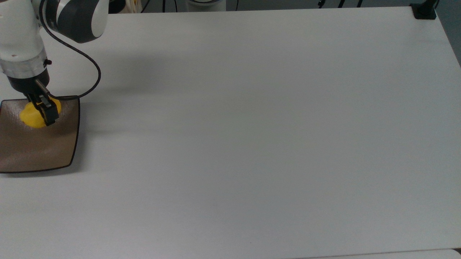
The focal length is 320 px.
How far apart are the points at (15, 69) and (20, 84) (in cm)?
5.2
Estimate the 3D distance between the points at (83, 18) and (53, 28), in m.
0.079
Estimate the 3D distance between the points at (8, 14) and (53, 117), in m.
0.273
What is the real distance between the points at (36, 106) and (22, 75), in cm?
11.4
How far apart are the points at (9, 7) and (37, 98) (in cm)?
22.9
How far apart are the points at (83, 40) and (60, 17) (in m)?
0.055
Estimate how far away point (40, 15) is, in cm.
58.4
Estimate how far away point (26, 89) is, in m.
0.657
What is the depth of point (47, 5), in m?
0.571
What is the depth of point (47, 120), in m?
0.720
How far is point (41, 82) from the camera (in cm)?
66.7
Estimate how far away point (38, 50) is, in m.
0.603
